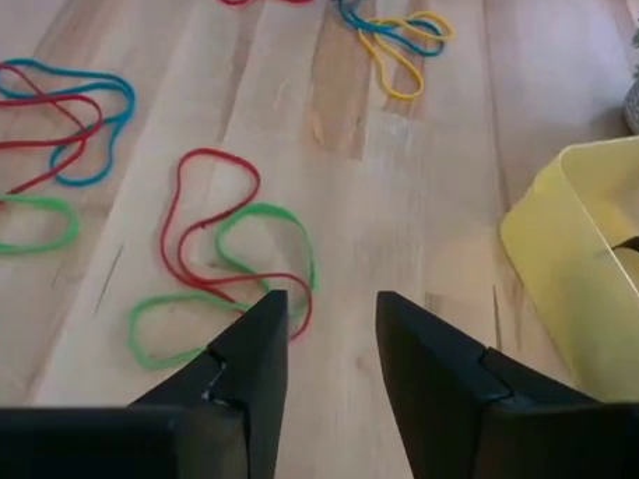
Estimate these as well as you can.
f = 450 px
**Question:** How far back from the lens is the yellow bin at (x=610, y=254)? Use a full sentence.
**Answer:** In camera coordinates, the yellow bin at (x=610, y=254) has a depth of 21.7 centimeters.

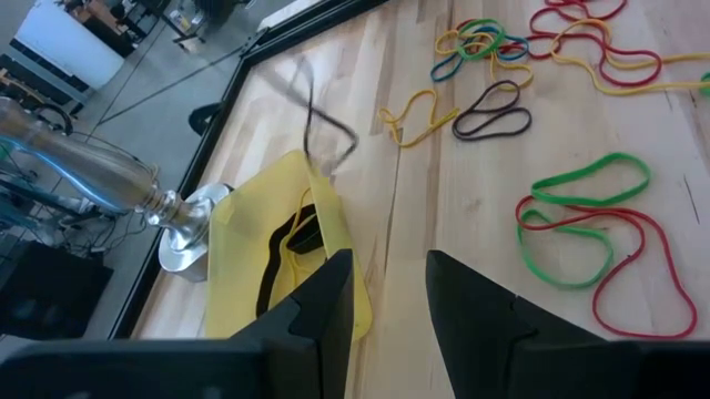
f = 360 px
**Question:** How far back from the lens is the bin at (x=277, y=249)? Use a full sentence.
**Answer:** In camera coordinates, the bin at (x=277, y=249) has a depth of 37.9 centimeters.

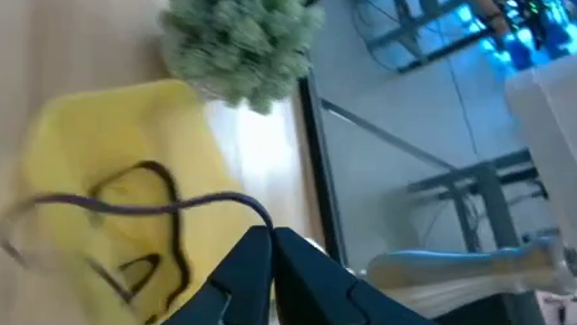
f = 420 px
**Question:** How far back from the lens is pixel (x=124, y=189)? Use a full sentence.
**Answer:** In camera coordinates, pixel (x=124, y=189) has a depth of 32.0 centimeters.

